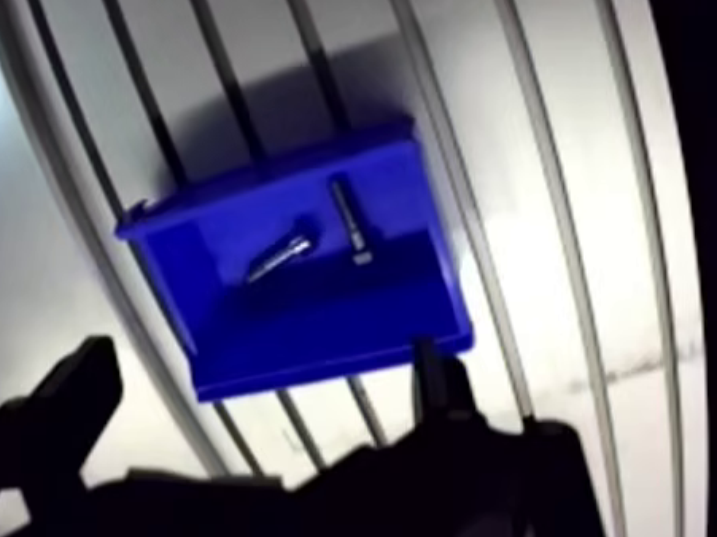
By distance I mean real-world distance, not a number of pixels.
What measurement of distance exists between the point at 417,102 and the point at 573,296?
0.470 ft

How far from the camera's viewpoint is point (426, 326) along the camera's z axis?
11.65 inches

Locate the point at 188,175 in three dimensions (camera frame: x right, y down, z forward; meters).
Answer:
(-0.098, -0.054, 0.340)

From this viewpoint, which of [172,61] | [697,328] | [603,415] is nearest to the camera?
[172,61]

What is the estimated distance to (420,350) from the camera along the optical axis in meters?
0.154

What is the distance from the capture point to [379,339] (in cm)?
30.0

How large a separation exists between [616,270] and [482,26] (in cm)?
15.7

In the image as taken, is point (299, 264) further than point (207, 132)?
Yes

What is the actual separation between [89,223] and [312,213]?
14.8 centimetres

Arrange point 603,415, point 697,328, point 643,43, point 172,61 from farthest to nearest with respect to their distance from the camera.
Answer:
1. point 603,415
2. point 697,328
3. point 172,61
4. point 643,43

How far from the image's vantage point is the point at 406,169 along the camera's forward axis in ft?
1.047

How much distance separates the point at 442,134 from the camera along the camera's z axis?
1.036 ft

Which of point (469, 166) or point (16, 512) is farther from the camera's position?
point (16, 512)

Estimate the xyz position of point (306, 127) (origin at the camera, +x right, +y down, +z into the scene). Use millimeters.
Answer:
(-28, -75, 320)

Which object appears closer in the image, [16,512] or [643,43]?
[643,43]

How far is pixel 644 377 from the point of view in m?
0.356

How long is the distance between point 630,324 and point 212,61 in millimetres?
286

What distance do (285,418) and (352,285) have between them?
0.396 ft

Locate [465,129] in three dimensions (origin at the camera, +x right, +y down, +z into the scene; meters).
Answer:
(0.055, -0.072, 0.308)

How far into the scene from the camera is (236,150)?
330 millimetres

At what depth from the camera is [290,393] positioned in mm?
393

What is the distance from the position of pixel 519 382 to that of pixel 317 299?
0.141m

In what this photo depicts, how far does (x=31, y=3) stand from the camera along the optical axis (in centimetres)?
30.6
